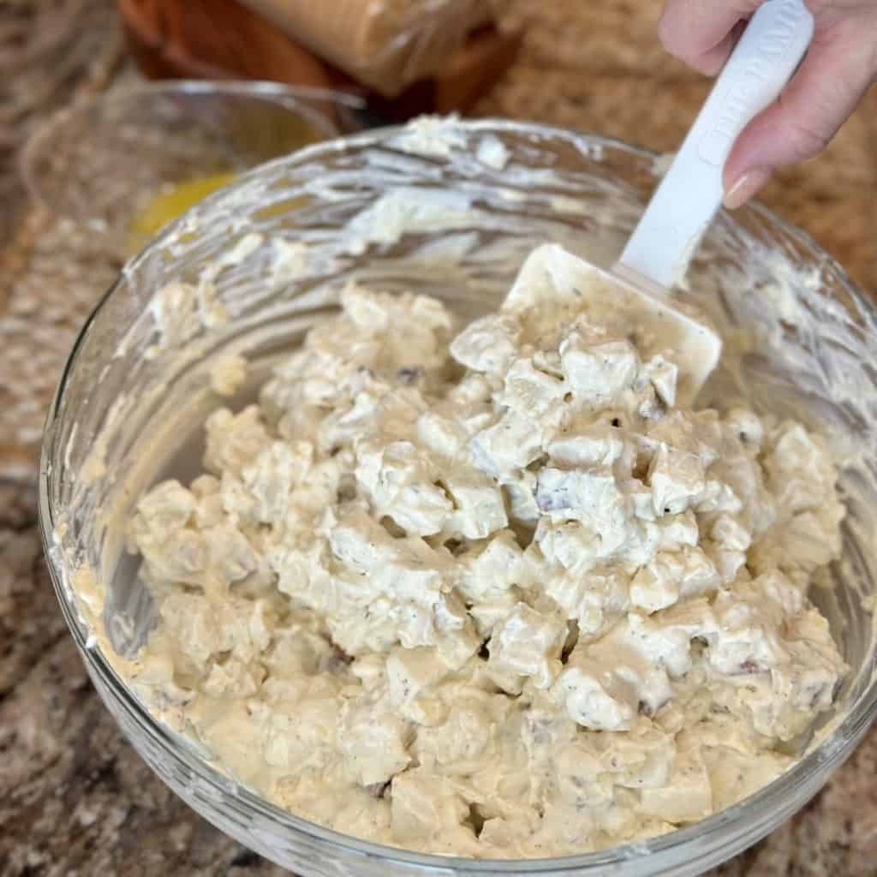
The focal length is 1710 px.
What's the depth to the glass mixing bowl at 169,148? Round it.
73 cm
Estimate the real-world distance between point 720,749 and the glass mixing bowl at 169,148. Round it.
36 cm
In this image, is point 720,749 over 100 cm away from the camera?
nope
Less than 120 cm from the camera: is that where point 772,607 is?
yep
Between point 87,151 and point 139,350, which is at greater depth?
point 87,151
